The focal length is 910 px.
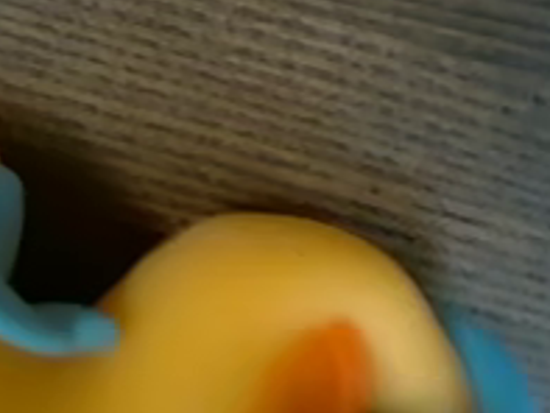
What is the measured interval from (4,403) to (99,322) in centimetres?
1.2

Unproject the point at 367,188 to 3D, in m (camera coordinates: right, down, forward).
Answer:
(0.010, -0.002, 0.110)

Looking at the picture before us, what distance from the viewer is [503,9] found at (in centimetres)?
10.2

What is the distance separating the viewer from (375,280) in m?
0.099

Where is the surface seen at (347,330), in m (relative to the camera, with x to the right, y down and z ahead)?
(0.006, 0.012, 0.095)

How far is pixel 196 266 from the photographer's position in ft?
0.309

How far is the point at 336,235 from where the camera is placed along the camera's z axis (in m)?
0.102

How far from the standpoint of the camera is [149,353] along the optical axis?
0.087m

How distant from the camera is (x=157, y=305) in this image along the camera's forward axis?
91mm

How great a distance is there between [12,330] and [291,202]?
0.040m

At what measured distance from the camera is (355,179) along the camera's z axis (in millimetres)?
109

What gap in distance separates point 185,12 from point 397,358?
4.1 centimetres

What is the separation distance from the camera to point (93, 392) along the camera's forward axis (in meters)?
0.084

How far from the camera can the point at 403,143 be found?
0.108 metres

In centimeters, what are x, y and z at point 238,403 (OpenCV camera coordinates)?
(-0.4, 1.8, 8.7)
